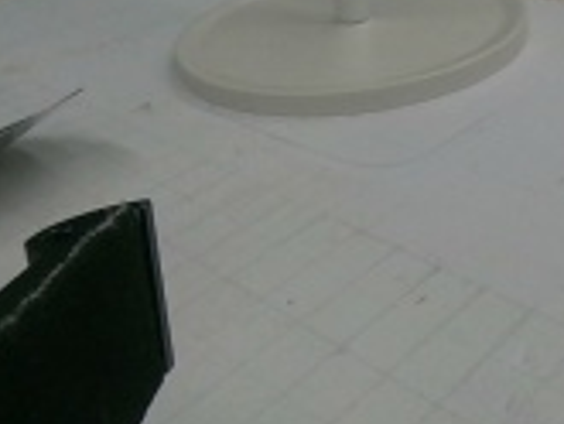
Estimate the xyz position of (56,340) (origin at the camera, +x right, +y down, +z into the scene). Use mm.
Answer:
(-20, 12, 74)

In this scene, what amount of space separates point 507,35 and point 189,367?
9.90 inches

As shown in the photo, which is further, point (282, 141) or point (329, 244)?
point (282, 141)

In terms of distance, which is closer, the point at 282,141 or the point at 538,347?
the point at 538,347

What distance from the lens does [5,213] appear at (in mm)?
338

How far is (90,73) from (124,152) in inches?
4.63

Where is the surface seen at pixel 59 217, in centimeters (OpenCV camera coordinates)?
(-8.8, 0.2, 32.8)

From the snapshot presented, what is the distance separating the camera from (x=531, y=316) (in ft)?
0.725

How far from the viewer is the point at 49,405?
0.240 feet

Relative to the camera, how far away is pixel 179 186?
13.08 inches

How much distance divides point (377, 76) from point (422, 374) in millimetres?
190

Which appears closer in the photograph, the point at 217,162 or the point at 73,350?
the point at 73,350

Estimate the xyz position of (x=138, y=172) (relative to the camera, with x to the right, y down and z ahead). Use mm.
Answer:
(-61, -18, 349)

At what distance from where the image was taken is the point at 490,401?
19.7cm

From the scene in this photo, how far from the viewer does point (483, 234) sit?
0.260 meters

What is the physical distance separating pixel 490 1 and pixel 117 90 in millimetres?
220

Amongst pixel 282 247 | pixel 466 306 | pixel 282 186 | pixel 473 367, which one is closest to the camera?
pixel 473 367

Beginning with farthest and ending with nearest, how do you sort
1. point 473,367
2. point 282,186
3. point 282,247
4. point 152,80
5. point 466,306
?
point 152,80 > point 282,186 > point 282,247 > point 466,306 > point 473,367

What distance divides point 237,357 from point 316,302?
32 millimetres

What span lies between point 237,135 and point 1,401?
0.987 feet

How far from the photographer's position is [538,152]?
301 mm

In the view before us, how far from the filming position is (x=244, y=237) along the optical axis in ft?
0.948

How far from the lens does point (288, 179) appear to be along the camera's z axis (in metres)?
0.319
